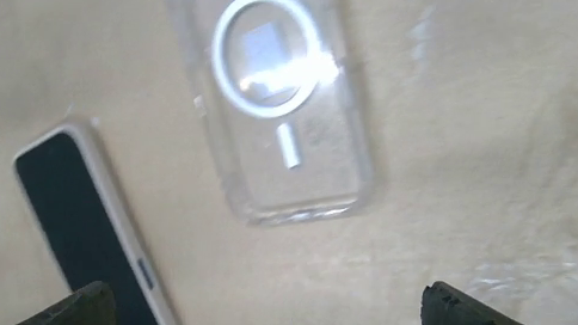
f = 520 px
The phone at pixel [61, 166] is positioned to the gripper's left.
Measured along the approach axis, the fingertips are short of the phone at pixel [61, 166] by 14.5cm.
